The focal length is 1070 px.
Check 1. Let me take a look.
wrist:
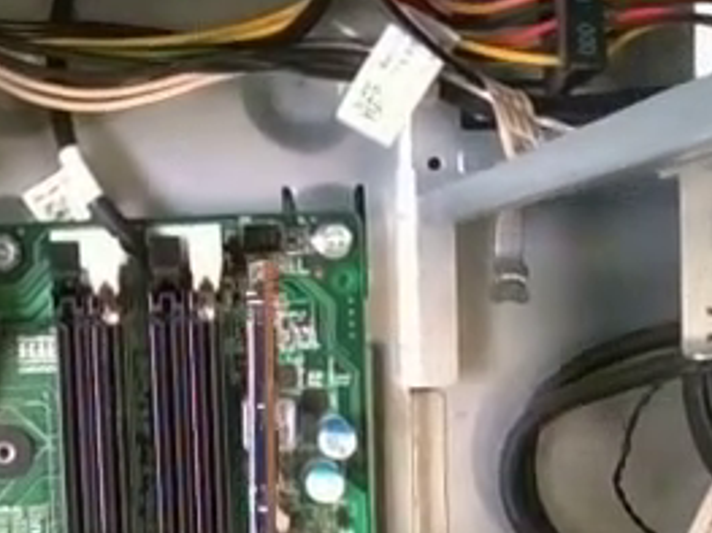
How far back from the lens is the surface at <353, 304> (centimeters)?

24.0 cm

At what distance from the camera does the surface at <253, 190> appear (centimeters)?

24.7 cm

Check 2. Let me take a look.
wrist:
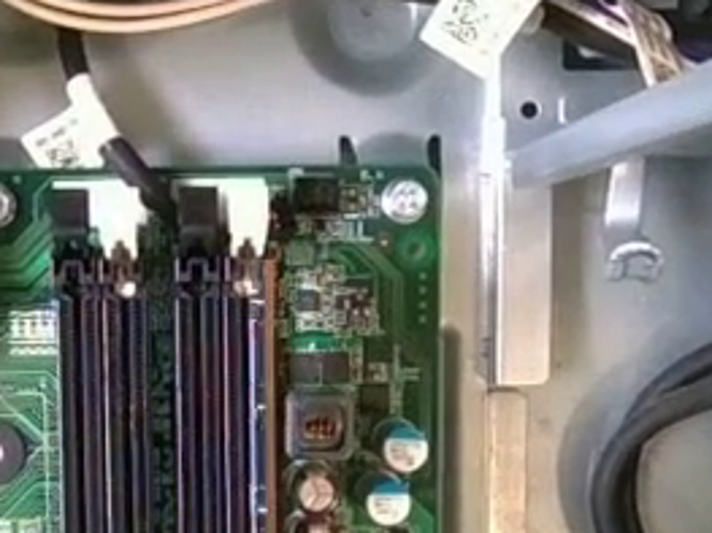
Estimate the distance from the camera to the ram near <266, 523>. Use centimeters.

17.9 cm

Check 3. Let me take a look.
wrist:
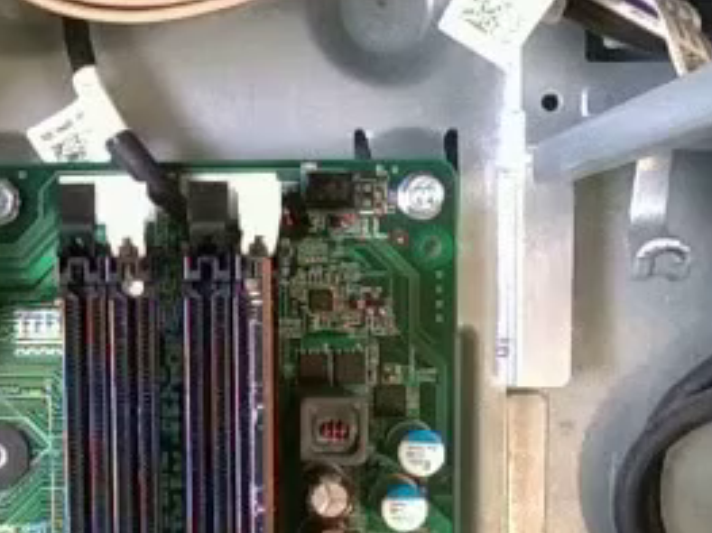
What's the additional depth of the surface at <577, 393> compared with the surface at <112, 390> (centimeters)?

3.3 cm

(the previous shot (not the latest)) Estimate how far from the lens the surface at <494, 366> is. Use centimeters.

20.4 cm

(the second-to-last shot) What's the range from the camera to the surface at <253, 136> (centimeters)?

20.2 cm

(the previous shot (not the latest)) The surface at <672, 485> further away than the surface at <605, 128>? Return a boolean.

True

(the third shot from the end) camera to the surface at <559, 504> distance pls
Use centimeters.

26.2 cm

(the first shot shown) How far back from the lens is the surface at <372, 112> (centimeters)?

22.0 cm

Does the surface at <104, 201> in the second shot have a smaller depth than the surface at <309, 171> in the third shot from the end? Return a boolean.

True

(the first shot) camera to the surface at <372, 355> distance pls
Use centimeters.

24.8 cm

